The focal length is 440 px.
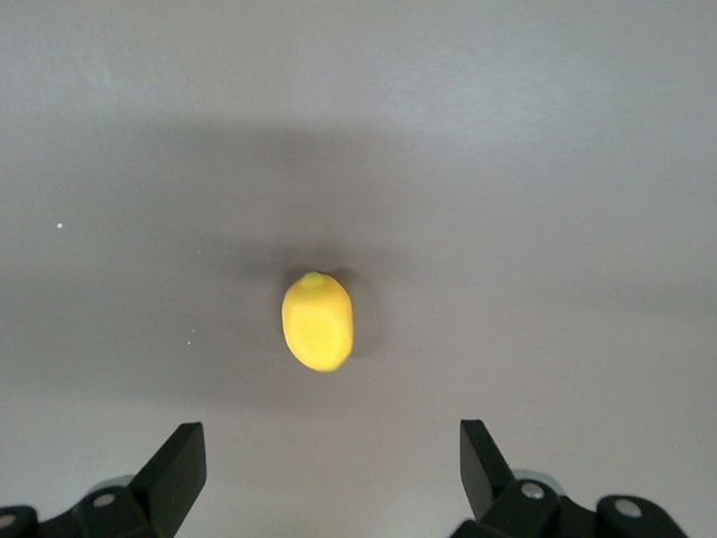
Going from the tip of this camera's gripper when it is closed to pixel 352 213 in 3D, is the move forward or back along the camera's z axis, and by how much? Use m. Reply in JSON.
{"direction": "forward", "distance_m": 0.216}

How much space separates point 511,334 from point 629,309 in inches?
4.20

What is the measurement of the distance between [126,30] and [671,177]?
457mm

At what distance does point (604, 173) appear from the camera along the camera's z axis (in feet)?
1.164

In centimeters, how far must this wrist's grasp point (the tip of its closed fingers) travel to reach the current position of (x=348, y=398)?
28.9

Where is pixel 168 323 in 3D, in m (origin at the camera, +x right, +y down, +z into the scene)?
(-0.191, 0.052, 0.428)

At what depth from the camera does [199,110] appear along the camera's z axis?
35.9 cm

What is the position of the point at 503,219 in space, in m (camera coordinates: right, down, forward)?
(0.122, -0.044, 0.373)

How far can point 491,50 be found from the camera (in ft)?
1.085

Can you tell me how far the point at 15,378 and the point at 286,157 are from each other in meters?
0.386

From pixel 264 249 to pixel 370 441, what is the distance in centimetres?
23.1

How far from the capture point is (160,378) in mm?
450

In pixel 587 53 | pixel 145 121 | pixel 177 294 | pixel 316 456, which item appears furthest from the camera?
pixel 316 456

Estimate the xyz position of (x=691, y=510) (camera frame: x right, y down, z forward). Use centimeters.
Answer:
(35.4, 25.7, 46.2)

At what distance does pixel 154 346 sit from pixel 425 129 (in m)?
0.337

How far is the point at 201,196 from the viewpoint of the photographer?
15.10 inches

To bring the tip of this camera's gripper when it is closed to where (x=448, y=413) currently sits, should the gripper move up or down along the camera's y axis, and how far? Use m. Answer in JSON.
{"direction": "down", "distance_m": 0.085}

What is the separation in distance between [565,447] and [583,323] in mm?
143

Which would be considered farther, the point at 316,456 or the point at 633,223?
the point at 316,456

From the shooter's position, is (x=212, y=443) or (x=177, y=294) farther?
(x=212, y=443)

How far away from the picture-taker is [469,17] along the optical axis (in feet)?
1.064

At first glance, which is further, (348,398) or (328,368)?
(348,398)

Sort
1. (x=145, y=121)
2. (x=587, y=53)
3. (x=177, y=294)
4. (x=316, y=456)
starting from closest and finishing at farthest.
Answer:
(x=587, y=53), (x=145, y=121), (x=177, y=294), (x=316, y=456)

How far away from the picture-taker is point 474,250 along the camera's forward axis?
384mm

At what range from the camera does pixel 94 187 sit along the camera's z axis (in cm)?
38.7

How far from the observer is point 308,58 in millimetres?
341

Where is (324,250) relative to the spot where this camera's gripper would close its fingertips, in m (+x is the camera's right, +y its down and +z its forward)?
(-0.023, -0.078, 0.229)
